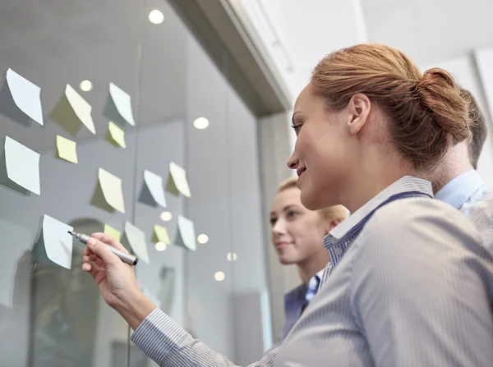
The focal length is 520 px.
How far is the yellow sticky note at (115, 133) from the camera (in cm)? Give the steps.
Edges: (109, 121), (124, 148)
Real span ≈ 7.6 cm
Span in the image = √((124 - 109)² + (148 - 121)²) = 31 px
Depth = focal length × real span / span in the image = 520 × 7.6 / 31 = 127.5 cm
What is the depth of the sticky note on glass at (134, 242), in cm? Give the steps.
Edges: (126, 221), (148, 263)
Real span ≈ 11.8 cm
Span in the image = √((148 - 126)² + (263 - 221)²) = 47 px
Depth = focal length × real span / span in the image = 520 × 11.8 / 47 = 130.6 cm
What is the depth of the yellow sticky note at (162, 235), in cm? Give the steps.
Edges: (156, 224), (156, 242)
Real span ≈ 5.0 cm
Span in the image = 242 - 224 = 18 px
Depth = focal length × real span / span in the image = 520 × 5.0 / 18 = 144.4 cm
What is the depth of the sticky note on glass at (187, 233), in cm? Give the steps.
Edges: (179, 215), (195, 250)
Real span ≈ 11.6 cm
Span in the image = √((195 - 179)² + (250 - 215)²) = 38 px
Depth = focal length × real span / span in the image = 520 × 11.6 / 38 = 158.7 cm
